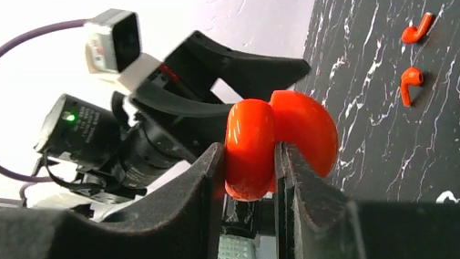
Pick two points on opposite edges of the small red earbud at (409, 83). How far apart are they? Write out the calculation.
Physical size ≈ 2.8 cm
Endpoints: (401, 99), (417, 69)
Size in pixels = √((417 − 401)² + (99 − 69)²) = 34 px
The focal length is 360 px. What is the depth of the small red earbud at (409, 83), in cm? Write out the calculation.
Depth = focal length × physical size ÷ size in pixels = 360 × 2.8 ÷ 34 = 29.6 cm
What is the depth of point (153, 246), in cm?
4.9
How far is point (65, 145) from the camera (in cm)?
29.9
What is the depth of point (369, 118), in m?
0.38
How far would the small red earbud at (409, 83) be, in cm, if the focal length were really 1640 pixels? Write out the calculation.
Depth = focal length × physical size ÷ size in pixels = 1640 × 2.8 ÷ 34 = 135.1 cm
